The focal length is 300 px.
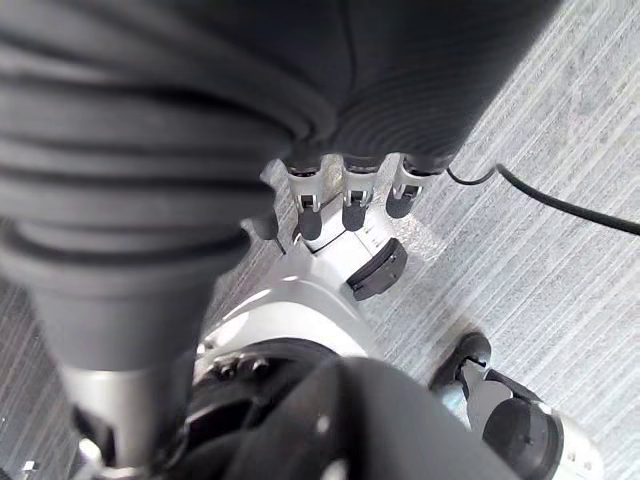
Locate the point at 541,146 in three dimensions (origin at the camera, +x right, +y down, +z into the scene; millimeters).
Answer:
(432, -200, 568)

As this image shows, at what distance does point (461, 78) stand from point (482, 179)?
24.18 inches

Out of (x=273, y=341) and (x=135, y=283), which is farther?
(x=273, y=341)

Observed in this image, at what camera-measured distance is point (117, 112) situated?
0.047 m

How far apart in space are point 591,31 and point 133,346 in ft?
2.646

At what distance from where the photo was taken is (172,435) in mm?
80

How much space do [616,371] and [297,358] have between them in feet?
2.916

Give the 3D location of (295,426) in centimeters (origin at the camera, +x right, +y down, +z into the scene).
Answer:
(-0.4, 4.2, 7.3)

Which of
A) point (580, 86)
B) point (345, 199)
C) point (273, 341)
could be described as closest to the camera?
point (273, 341)

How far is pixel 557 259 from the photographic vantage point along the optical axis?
61.3 cm

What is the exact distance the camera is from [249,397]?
10.3 centimetres

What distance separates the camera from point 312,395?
0.078 metres

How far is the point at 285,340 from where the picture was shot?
14.2 cm

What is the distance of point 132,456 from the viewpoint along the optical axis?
2.98 inches

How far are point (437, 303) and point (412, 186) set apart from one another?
1.919 feet

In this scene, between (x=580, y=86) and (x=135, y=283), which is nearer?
(x=135, y=283)

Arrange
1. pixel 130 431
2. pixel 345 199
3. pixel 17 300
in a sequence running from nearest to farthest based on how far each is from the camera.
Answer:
1. pixel 130 431
2. pixel 345 199
3. pixel 17 300

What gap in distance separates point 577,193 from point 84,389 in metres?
0.775

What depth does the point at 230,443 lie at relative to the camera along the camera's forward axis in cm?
7.8

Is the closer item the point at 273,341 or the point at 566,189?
the point at 273,341

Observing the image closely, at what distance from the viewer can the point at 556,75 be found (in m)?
0.537

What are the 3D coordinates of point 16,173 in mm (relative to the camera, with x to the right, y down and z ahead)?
(-48, -13, 48)

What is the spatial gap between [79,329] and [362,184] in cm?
13.2
